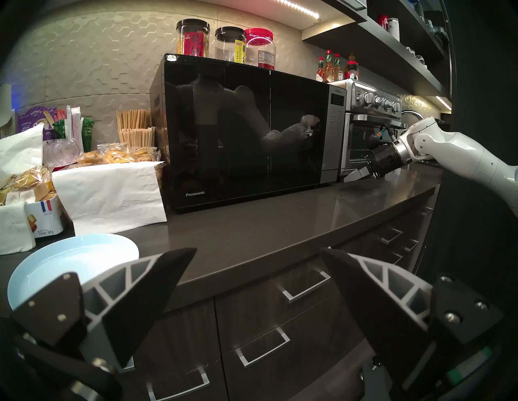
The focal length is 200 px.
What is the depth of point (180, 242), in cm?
30.9
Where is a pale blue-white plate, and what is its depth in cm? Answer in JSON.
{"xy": [89, 255], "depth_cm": 25.9}
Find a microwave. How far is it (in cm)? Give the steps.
Position in the image: (241, 131)
Edges: (236, 200), (251, 66)
Span in pixels = √((251 - 236)² + (200 - 66)²) = 135 px
True span ≈ 29.4 cm
Distance from the camera = focal length · true span / span in pixels = 200 · 29.4 / 135 = 43.6 cm
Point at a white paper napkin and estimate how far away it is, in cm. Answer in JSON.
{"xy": [105, 198], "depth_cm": 30.5}
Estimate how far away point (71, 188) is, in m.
0.266
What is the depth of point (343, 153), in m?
0.634
